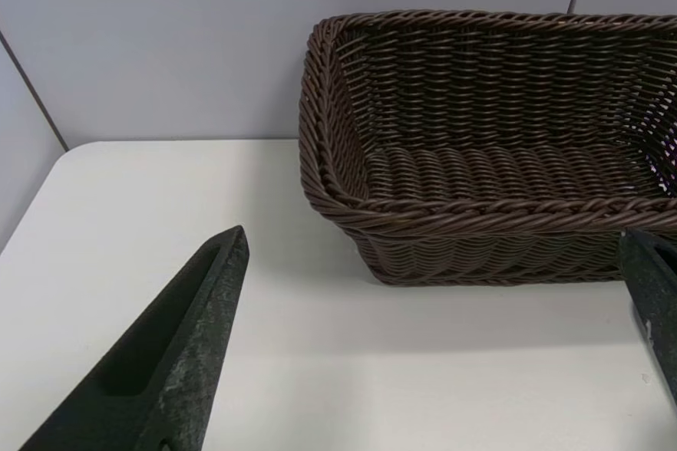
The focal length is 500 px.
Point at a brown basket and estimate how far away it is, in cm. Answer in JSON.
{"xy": [576, 205], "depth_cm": 23.6}
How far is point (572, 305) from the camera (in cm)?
32.0
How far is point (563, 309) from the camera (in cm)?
31.7
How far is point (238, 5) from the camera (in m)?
0.341
